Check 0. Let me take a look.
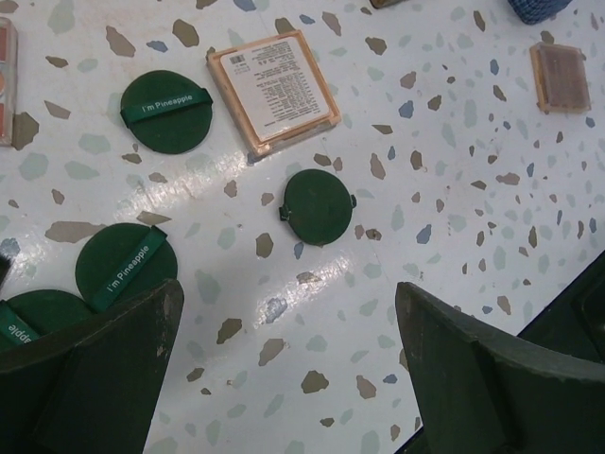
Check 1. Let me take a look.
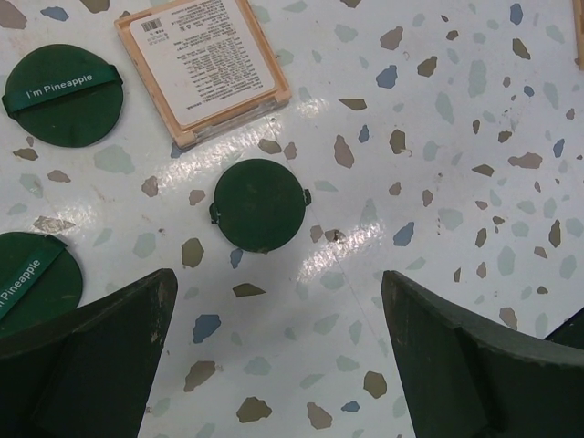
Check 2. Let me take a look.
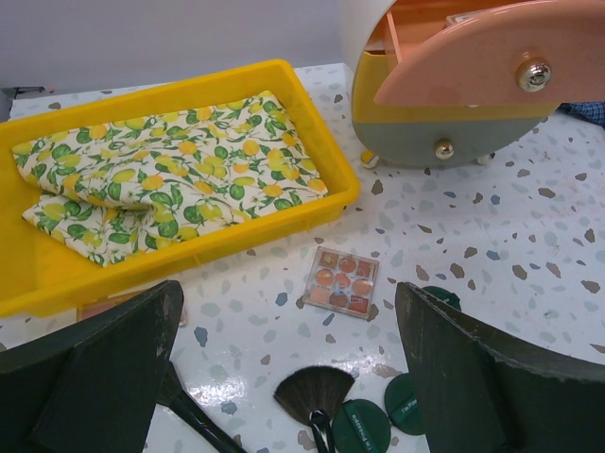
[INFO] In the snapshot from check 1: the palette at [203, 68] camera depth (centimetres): 18.9
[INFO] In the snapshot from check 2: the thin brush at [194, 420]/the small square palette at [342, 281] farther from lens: small square palette
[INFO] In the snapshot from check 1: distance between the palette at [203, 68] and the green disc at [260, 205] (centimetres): 7.9
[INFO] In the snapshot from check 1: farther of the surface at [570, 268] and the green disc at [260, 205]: surface at [570, 268]
